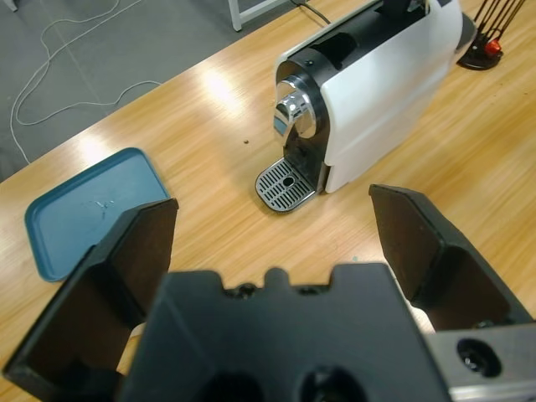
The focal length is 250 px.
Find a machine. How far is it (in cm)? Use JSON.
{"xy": [378, 91], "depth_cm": 25.0}
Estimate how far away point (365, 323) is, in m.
0.047
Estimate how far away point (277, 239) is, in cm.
39.8
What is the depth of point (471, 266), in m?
0.069
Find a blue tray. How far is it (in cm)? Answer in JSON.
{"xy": [88, 209], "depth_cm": 43.9}
